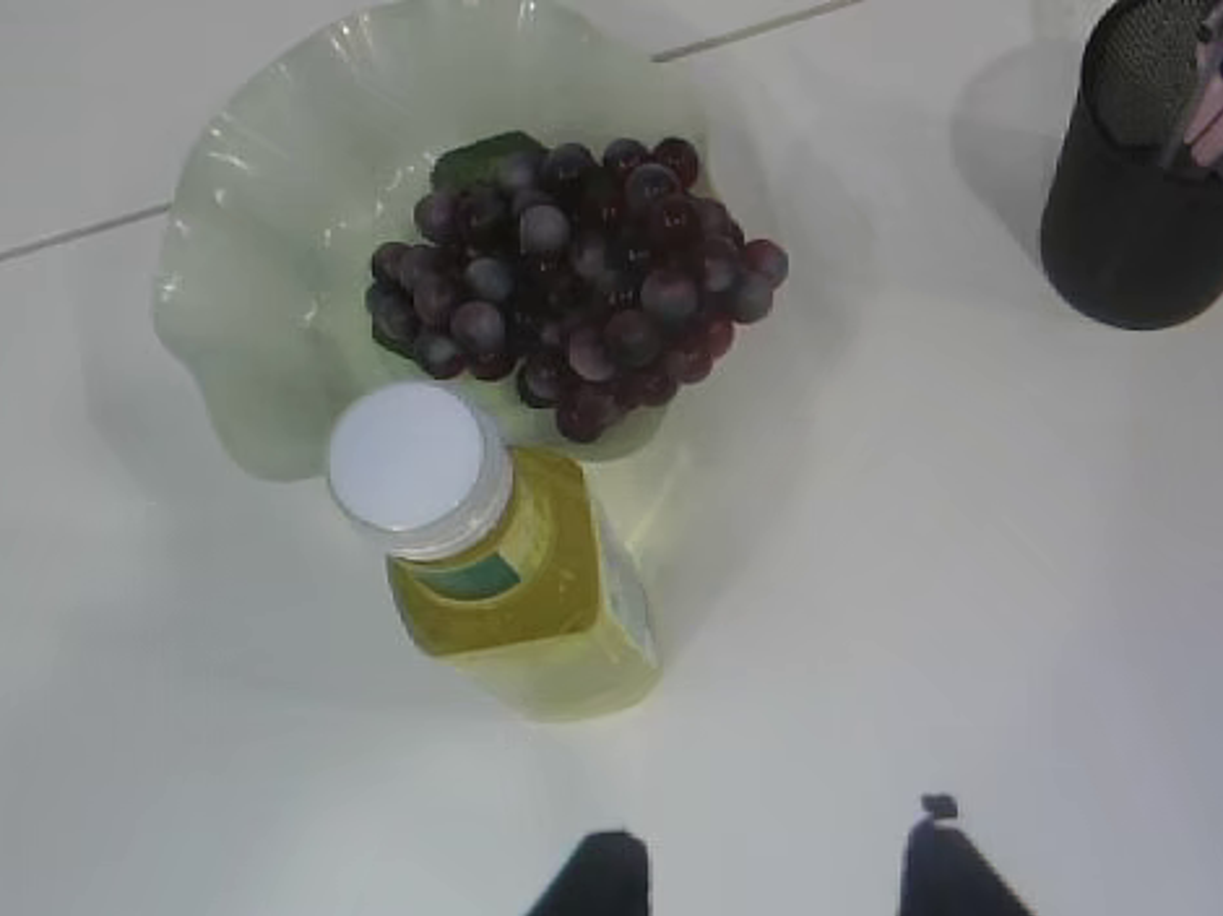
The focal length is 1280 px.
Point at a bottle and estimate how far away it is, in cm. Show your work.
Pixel: (513, 584)
Edges: (399, 605), (588, 500)
Apparent size = √((588 − 399)² + (605 − 500)²) = 216 px
Actual size ≈ 6.1 cm
Distance = focal length × actual size ÷ apparent size = 1280 × 6.1 ÷ 216 = 36.1 cm
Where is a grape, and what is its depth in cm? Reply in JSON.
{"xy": [675, 154], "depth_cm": 46.1}
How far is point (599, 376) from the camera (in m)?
0.439
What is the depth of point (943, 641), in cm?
48.2
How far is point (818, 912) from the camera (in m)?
0.459
